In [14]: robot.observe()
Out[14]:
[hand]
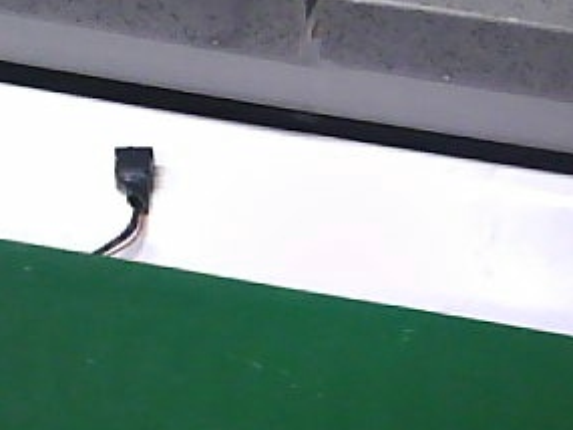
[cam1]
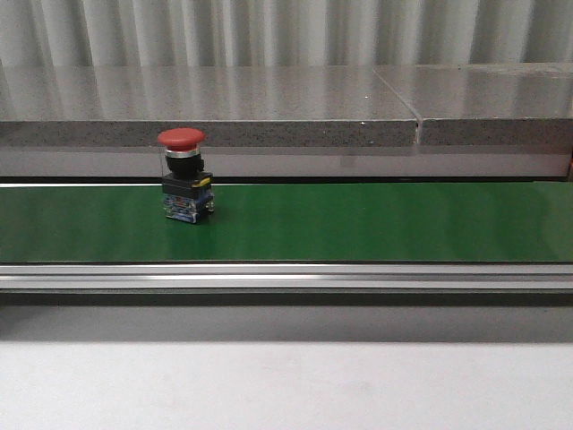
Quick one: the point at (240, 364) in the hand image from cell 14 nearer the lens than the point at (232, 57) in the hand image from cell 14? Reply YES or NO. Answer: YES.
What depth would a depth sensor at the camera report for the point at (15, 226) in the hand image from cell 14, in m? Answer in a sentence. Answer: It's roughly 0.516 meters from the lens.
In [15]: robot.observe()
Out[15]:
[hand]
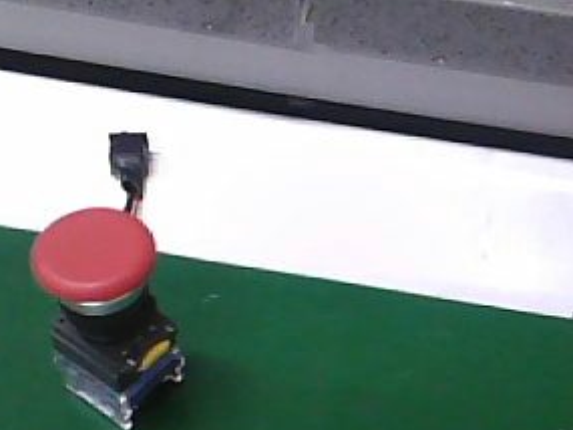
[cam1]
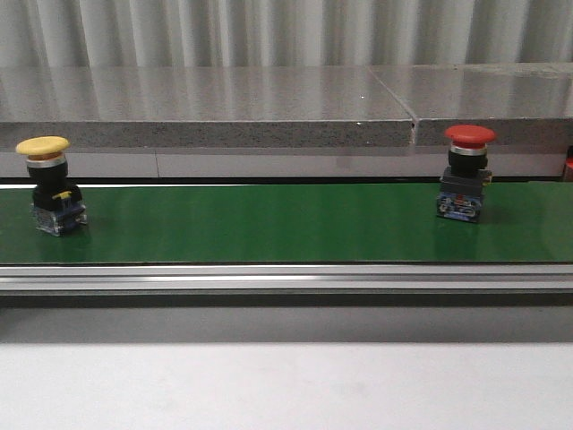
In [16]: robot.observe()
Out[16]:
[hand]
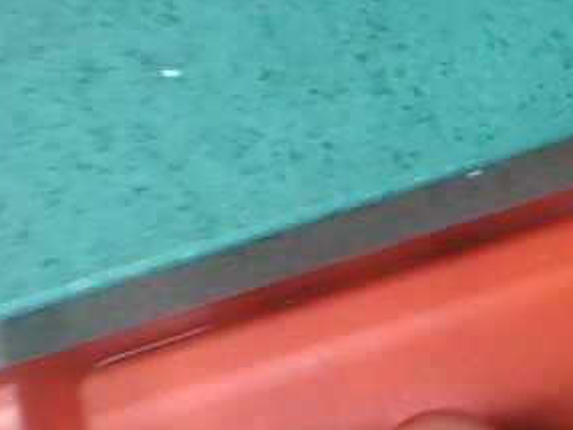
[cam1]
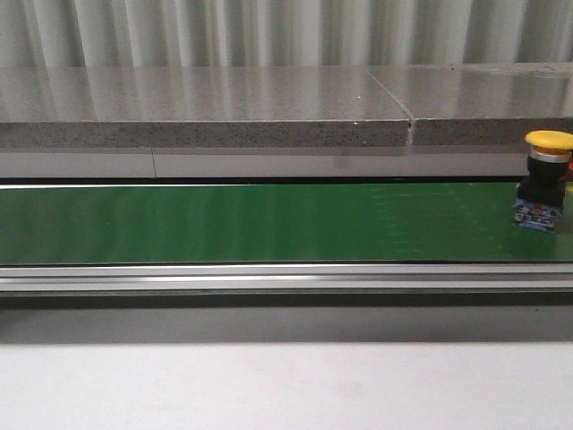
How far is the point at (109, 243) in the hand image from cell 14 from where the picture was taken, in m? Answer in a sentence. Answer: It's 0.500 meters away.
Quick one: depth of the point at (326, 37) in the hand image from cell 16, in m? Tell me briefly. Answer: Depth: 0.269 meters.
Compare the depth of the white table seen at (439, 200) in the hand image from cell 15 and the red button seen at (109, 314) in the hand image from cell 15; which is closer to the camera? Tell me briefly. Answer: The red button.
